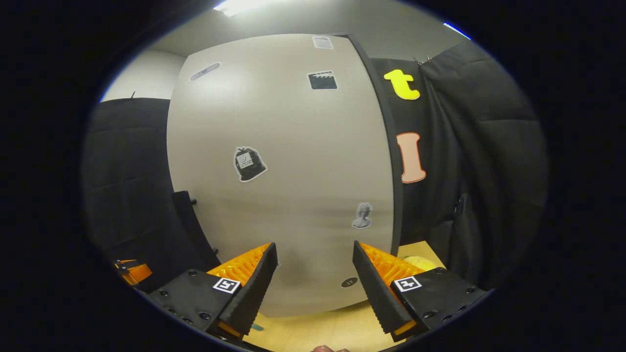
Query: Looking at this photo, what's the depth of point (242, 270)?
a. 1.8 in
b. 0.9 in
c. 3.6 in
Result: c
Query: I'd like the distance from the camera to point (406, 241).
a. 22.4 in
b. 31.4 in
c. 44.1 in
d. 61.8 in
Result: b
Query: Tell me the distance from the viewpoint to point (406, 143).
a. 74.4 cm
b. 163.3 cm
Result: a
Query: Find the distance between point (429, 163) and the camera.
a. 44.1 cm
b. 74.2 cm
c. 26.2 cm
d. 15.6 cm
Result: b
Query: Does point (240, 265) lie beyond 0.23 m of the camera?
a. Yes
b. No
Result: b
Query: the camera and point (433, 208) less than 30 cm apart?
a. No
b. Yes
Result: a
